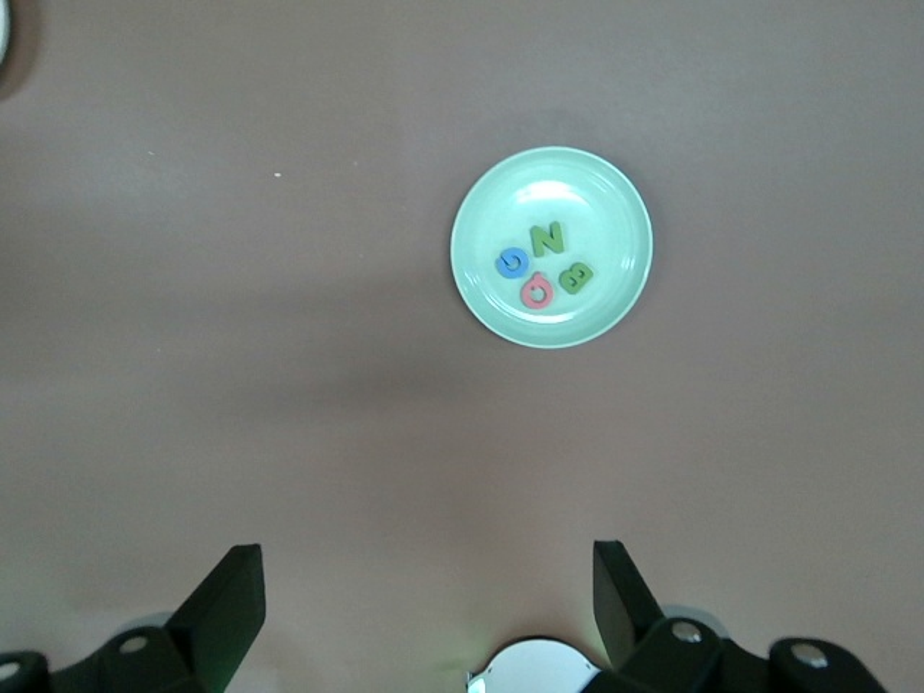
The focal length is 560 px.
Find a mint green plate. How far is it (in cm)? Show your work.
Pixel: (550, 249)
Opposite edges: (451, 247), (651, 247)
Apparent size = 651 − 451 = 200 px
Physical size ≈ 19.9 cm
Distance = focal length × physical size / apparent size = 560 × 19.9 / 200 = 55.7 cm
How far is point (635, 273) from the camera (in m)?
0.564
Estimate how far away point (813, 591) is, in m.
0.667
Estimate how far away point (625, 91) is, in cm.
53.2
